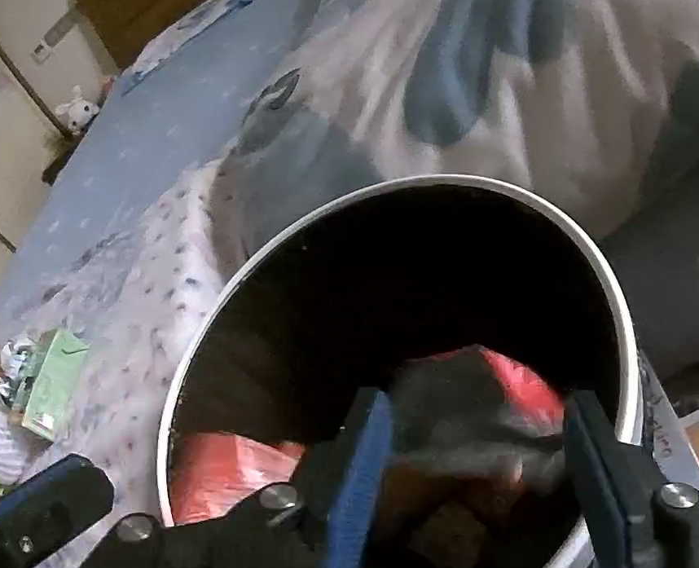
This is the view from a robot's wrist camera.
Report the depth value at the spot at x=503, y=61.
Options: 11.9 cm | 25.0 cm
25.0 cm

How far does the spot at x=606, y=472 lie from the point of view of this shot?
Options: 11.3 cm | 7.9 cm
7.9 cm

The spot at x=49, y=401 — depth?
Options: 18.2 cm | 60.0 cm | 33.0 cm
33.0 cm

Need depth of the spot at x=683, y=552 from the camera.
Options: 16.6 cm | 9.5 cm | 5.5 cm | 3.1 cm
5.5 cm

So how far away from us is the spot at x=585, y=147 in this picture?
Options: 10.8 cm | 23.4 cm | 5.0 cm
23.4 cm

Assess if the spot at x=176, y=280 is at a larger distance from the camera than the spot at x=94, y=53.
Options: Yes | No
No

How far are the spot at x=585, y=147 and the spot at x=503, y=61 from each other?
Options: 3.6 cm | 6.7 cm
6.7 cm

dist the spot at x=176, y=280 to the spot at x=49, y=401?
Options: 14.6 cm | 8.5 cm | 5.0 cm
14.6 cm

